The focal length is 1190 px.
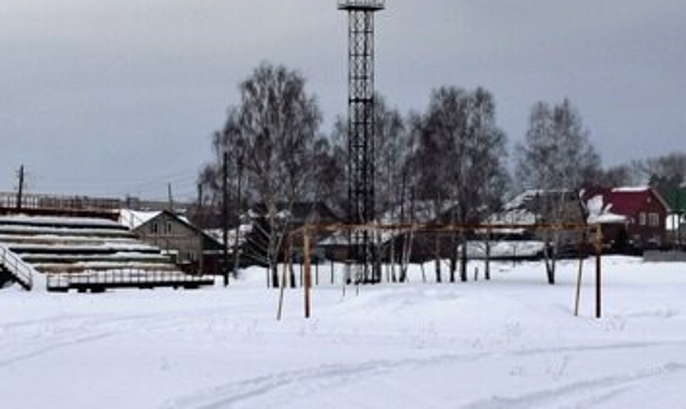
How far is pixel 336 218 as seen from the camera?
226 feet

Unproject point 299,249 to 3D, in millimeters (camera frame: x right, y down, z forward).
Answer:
(-2658, 2773, 75298)

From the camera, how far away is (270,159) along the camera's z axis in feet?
184

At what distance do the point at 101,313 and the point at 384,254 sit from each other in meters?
45.6

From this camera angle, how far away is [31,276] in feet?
166

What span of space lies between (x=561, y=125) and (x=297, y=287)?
20464mm

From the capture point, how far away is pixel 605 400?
14.1 metres

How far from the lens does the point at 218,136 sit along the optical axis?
210 ft

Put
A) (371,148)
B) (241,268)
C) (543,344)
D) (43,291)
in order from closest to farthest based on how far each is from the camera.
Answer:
(543,344), (43,291), (371,148), (241,268)

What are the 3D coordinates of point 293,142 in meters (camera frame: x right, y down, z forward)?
(-2.27, -2.91, 56.53)

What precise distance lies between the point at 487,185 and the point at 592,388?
4554 centimetres

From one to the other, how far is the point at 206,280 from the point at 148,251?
148 inches

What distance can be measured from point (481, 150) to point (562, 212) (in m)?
5.35

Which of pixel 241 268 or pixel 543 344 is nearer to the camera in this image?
pixel 543 344

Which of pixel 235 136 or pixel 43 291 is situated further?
pixel 235 136

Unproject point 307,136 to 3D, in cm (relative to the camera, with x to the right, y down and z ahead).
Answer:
(-166, -321, 5699)

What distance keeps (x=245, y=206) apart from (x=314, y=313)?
36.1m

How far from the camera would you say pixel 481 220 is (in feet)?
199

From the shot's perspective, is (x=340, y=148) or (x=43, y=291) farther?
(x=340, y=148)

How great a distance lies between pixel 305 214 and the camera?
68.6 metres

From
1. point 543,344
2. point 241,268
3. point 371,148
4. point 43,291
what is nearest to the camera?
point 543,344

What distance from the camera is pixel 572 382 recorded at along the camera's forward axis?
51.9 ft

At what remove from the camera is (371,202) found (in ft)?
188
